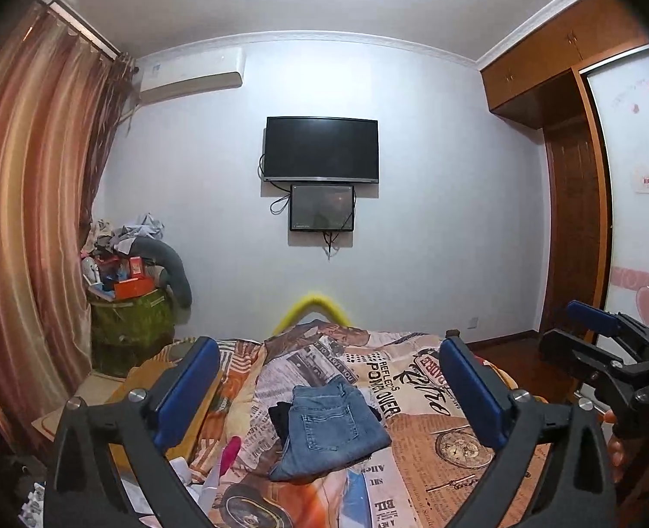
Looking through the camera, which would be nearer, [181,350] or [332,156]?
[181,350]

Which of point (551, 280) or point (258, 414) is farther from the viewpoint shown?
point (551, 280)

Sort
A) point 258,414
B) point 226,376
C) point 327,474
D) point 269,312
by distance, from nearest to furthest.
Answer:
point 327,474
point 258,414
point 226,376
point 269,312

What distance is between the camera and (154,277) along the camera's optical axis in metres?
1.429

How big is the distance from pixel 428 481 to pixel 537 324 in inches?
99.05

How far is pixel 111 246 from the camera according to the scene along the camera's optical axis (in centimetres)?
139.4

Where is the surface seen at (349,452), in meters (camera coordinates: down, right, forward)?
(0.354, 0.044, 0.407)

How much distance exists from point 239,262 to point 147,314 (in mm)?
698

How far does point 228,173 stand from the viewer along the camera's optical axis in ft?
5.302

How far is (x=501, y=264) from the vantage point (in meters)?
1.858

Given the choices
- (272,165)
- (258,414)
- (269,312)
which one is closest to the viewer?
(258,414)

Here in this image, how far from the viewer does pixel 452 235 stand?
178.6cm

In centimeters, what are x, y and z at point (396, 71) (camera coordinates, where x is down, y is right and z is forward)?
(-148.3, 54.6, 159.8)

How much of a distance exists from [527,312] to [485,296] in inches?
25.36

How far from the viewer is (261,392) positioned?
695mm

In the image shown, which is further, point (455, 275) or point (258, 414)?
point (455, 275)

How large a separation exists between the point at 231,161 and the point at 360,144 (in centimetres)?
86.0

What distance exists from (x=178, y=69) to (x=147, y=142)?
0.605 meters

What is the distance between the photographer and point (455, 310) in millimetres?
1867

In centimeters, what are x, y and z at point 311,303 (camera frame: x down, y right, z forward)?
(25.7, -8.2, 172.8)

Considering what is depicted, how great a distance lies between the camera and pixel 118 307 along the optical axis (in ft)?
3.872

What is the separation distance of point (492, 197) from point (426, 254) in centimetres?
78.3

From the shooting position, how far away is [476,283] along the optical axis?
6.086 ft
